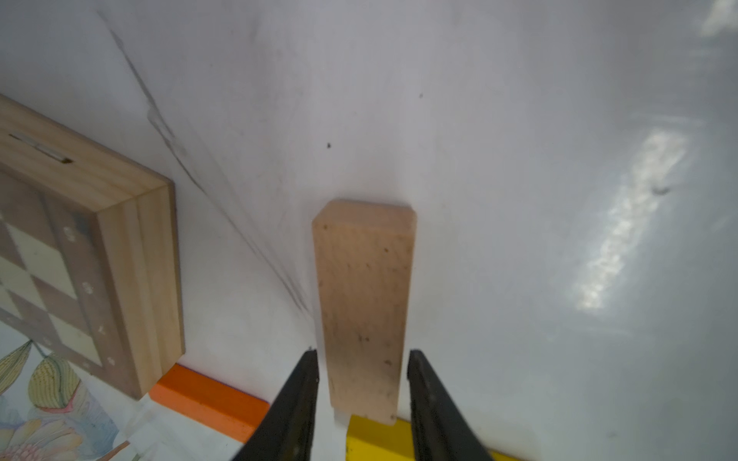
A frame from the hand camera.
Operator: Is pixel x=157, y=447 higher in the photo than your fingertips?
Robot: No.
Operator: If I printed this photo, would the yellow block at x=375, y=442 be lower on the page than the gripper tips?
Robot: Yes.
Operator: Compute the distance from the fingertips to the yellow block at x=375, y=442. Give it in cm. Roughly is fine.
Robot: That's about 5 cm.
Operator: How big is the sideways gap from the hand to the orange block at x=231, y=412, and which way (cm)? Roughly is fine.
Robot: Roughly 8 cm to the left for the orange block at x=231, y=412.
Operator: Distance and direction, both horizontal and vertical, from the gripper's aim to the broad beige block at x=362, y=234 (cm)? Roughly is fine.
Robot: 0 cm to the right and 5 cm up should do it.
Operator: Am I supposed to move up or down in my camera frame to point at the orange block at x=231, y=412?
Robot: Go down.
